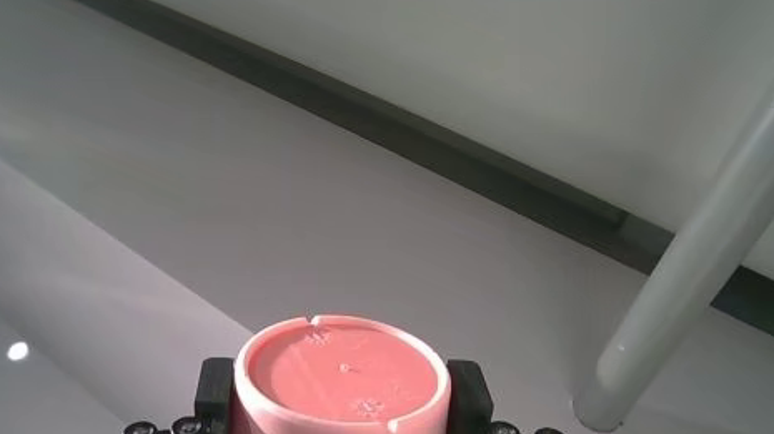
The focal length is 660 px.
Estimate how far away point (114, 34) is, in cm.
108.5
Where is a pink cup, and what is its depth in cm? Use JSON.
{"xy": [342, 394], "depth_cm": 15.9}
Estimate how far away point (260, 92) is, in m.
0.98
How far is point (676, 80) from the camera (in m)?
0.61
